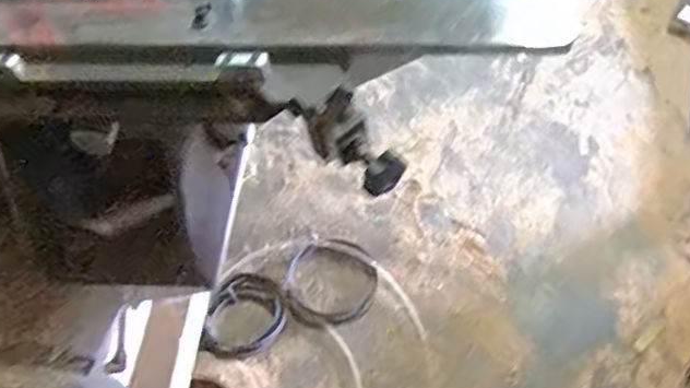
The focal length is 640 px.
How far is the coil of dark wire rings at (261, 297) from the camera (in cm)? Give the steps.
Opposite edges: (242, 272), (242, 358)
Physical span ≈ 21.2 cm
Span in pixels = 358 - 272 = 86 px
Distance from the camera = focal length × physical span / span in pixels = 640 × 21.2 / 86 = 157.8 cm
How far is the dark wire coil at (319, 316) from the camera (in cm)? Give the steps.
Opposite edges: (282, 282), (378, 282)
Physical span ≈ 23.9 cm
Span in pixels = 378 - 282 = 96 px
Distance from the camera = focal length × physical span / span in pixels = 640 × 23.9 / 96 = 159.3 cm
